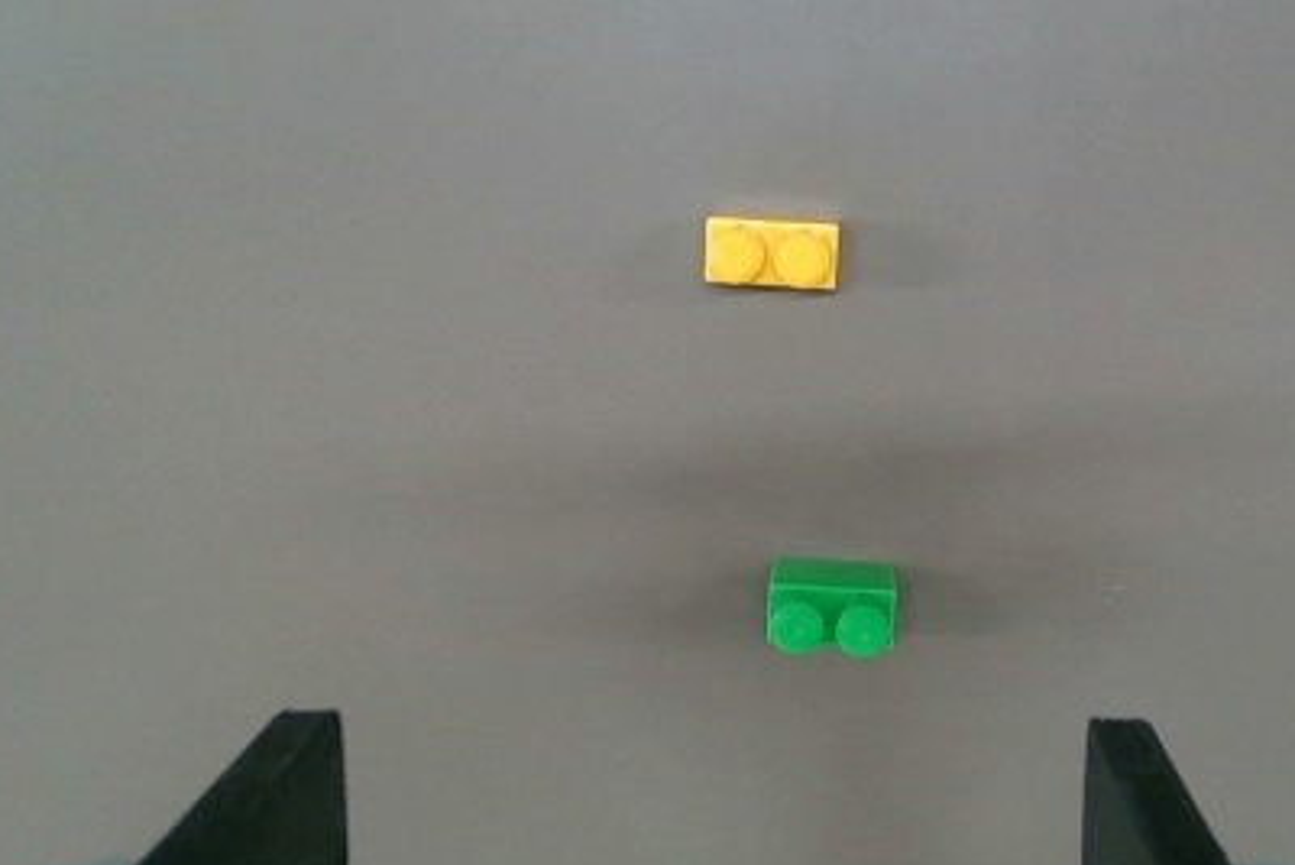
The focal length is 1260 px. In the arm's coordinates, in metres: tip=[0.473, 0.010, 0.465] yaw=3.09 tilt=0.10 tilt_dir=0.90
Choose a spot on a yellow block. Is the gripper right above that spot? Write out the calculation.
Yellow block: pixel (775, 254)
Spot straight below the gripper: (829, 248)
Offset right in the picture ≈ -0.025 m
Offset up in the picture ≈ -0.002 m
Picture right, in the arm's axes = (cos(yaw), sin(yaw)) = (cos(3.09), sin(3.09)) = (-0.999, 0.052)
Picture up, in the arm's axes = (-sin(yaw), cos(yaw)) = (-0.052, -0.999)
Move = offset right * picture right + offset up * picture up = -0.025 * (-0.999, 0.052) + (-0.002) * (-0.052, -0.999) = (0.025, 0.001) m
New position = tip + move = (0.473, 0.010) + (0.025, 0.001) = (0.498, 0.011) m
Distance to move = sqrt(0.025^2 + 0.001^2) = 0.025 m
Lined up (within 0.02 m)? 0.025 >= 0.02, so no
